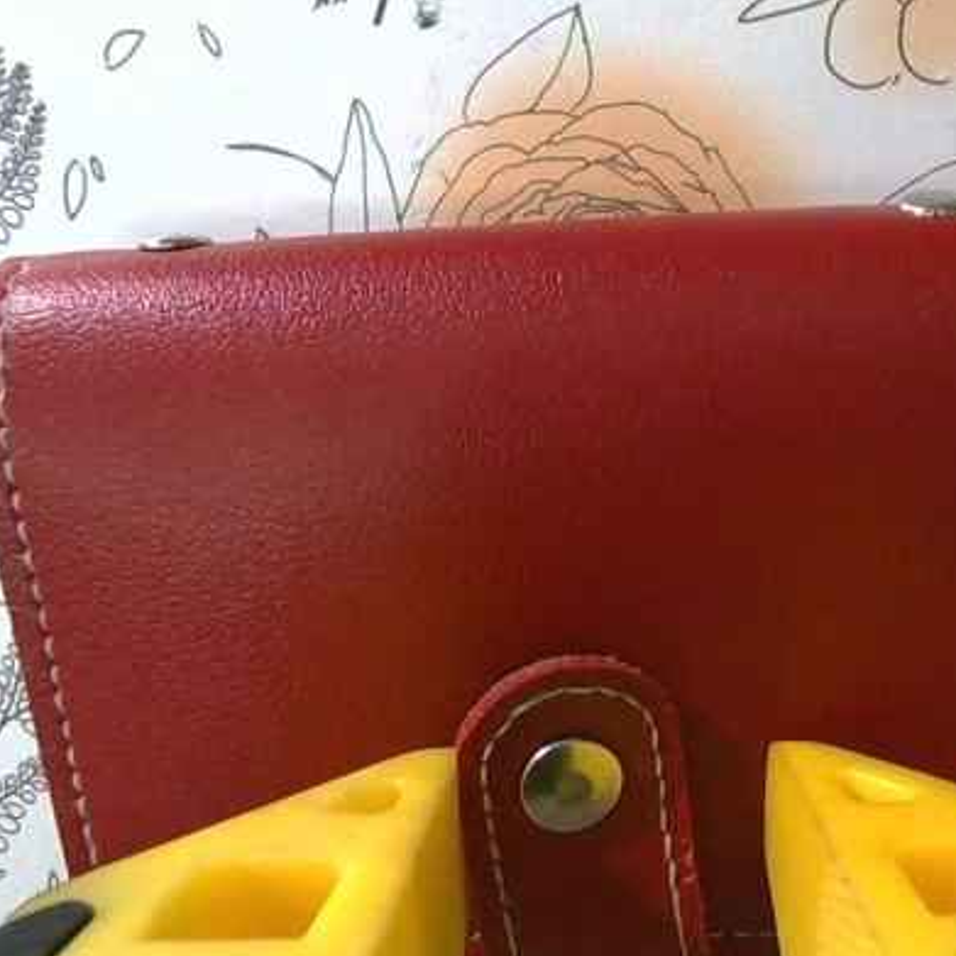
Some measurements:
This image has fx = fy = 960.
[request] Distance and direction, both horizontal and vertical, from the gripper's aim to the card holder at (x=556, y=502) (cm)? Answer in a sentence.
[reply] The lateral and vertical move bringing the gripper in line with the card holder at (x=556, y=502) is 0.6 centimetres to the left and 3.0 centimetres up.
